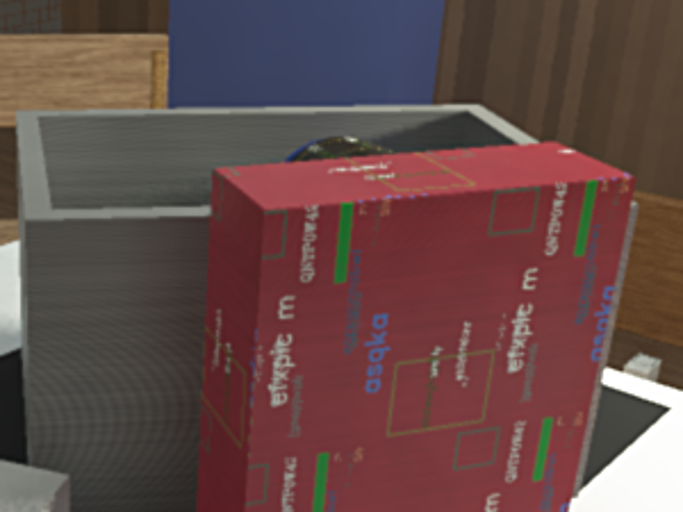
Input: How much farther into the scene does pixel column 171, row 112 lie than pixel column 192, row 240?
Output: approx. 170 mm
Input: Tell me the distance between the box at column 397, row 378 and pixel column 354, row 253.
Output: approx. 65 mm
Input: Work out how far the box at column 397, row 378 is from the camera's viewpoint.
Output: approx. 487 mm
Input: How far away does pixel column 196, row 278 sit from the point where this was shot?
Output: approx. 541 mm
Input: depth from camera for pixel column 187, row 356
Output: approx. 555 mm
